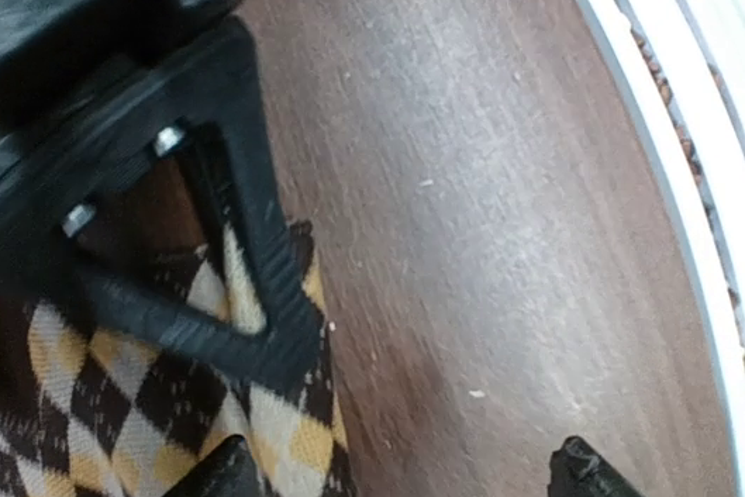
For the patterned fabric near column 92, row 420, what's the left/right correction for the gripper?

9.8 cm to the left.

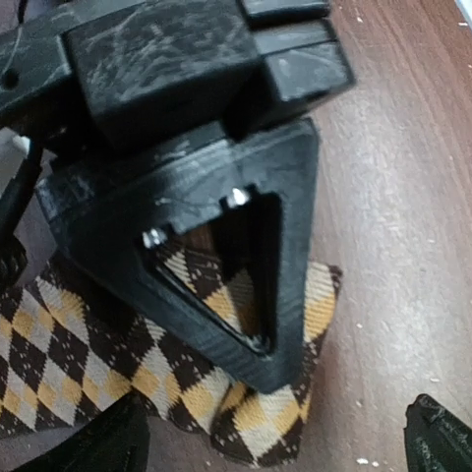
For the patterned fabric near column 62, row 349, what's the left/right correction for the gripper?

10.2 cm to the left.

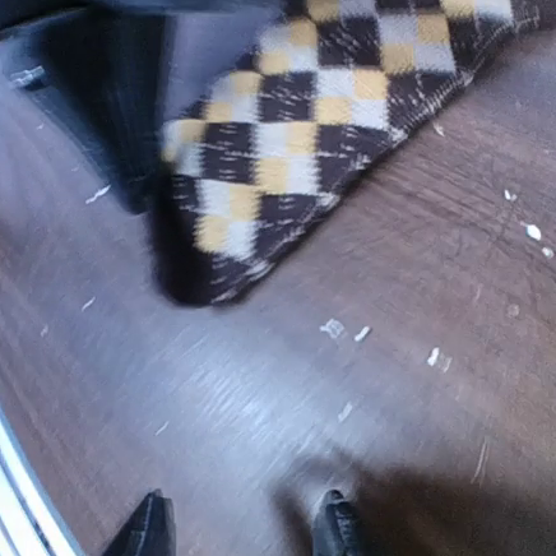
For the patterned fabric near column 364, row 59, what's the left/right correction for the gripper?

4.0 cm to the right.

